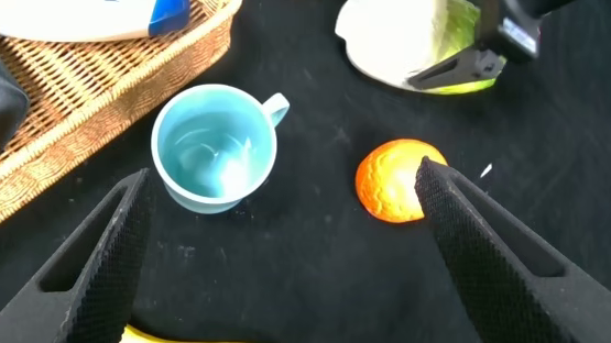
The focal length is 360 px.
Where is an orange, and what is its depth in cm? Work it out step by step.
Pixel: (386, 172)
Opposite edges: (379, 217), (413, 140)
Span in pixels = sqrt((413 - 379)^2 + (217 - 140)^2) = 84 px
True span: about 7.0 cm
Depth = focal length * true span / span in pixels = 360 * 7.0 / 84 = 30.0 cm
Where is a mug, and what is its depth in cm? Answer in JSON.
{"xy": [213, 139], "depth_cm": 30.4}
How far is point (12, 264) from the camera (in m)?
0.272
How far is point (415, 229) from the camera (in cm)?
34.5
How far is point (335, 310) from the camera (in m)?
0.313
